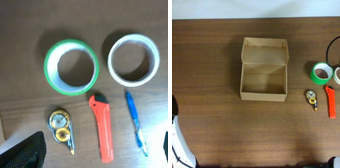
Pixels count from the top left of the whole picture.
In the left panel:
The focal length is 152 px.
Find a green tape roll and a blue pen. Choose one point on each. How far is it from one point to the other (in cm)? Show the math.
Green tape roll: at (71, 66), depth ≈ 29.5 cm
Blue pen: at (136, 122), depth ≈ 30.5 cm
Gap across the image ≈ 16.9 cm
Depth gap = 30.5 - 29.5 = 1.0 cm
Distance = sqrt(gap across the image^2 + depth gap^2) = sqrt(16.9^2 + 1.0^2) = 16.9 cm
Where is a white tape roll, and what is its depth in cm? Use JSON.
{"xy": [134, 59], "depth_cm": 29.4}
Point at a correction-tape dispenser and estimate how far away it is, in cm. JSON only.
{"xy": [61, 128], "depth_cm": 29.8}
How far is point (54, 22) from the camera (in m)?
0.28
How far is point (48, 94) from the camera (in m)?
0.30
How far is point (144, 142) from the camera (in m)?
0.31
